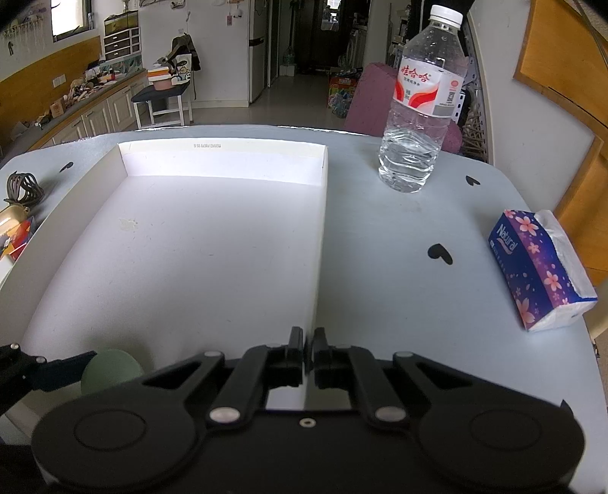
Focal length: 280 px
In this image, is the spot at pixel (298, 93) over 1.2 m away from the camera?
yes

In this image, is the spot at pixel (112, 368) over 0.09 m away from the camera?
yes

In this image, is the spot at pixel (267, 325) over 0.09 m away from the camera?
yes

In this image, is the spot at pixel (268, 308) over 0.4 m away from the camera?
no

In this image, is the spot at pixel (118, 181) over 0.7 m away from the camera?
no

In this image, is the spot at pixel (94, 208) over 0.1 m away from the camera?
yes

